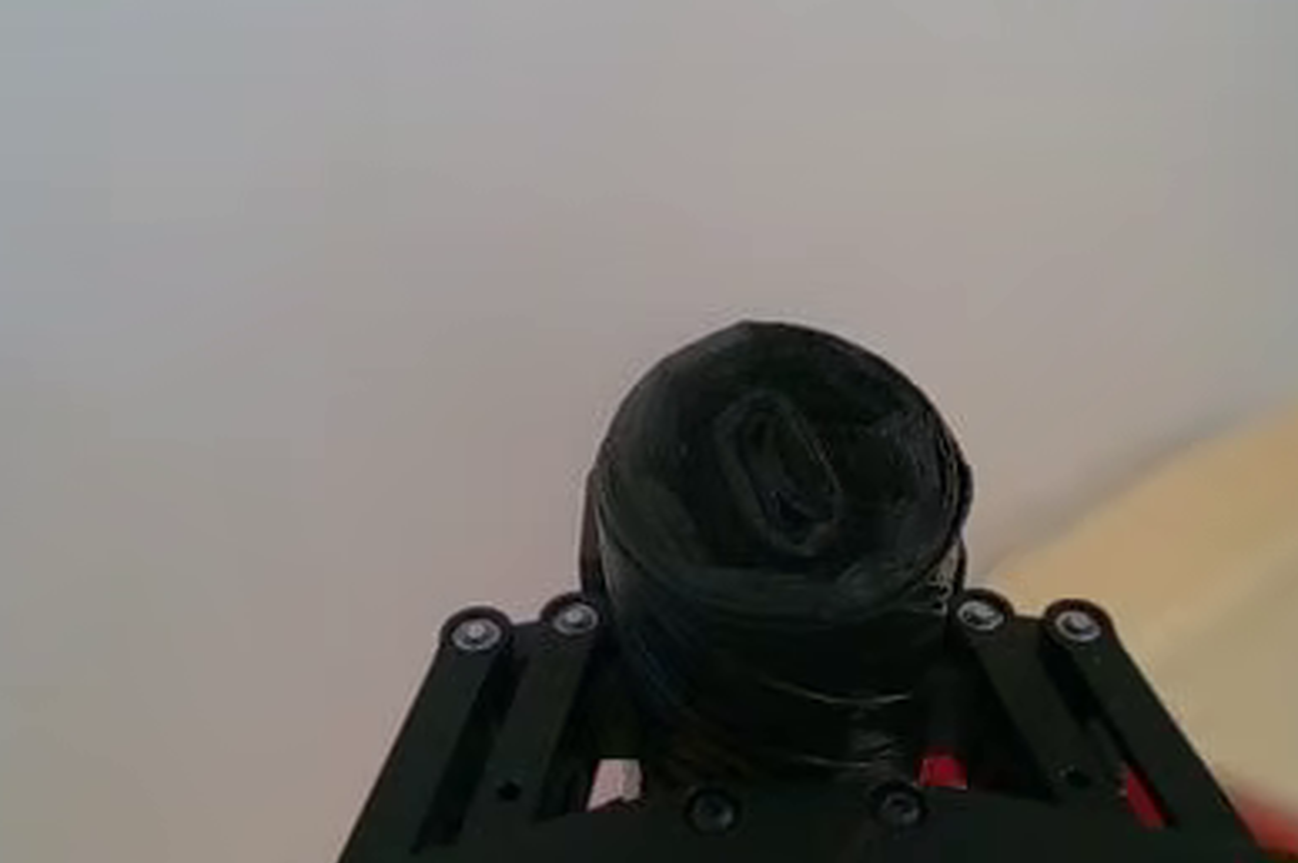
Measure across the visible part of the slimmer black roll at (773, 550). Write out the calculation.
Real span ≈ 4.1 cm
Opposite edges: (597, 550), (961, 550)
Span in the image = 961 - 597 = 364 px
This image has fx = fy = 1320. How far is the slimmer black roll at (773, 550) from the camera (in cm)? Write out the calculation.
Depth = focal length · real span / span in the image = 1320 · 4.1 / 364 = 14.9 cm
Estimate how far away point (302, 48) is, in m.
0.34
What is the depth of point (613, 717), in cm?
15.4
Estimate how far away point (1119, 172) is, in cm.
58.1
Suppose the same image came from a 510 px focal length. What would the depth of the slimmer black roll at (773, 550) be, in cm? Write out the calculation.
Depth = focal length · real span / span in the image = 510 · 4.1 / 364 = 5.7 cm
